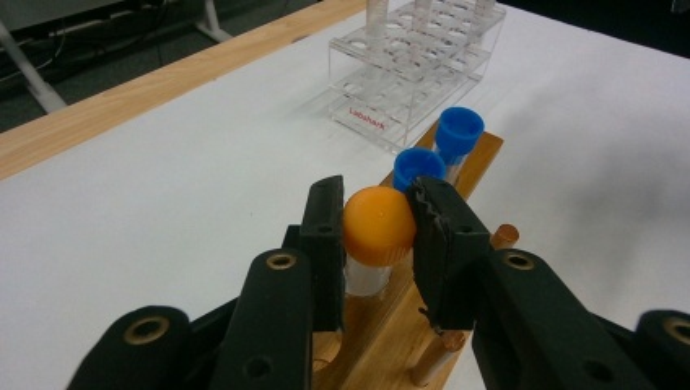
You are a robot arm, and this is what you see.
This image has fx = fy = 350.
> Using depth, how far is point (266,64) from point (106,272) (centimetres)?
About 26.1 centimetres.
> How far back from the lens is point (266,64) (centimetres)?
About 38.5 centimetres.
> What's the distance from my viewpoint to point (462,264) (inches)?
About 2.6 inches.
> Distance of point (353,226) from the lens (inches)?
About 3.4 inches.
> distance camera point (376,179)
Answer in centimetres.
About 27.7 centimetres.
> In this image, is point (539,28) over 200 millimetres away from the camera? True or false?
True.
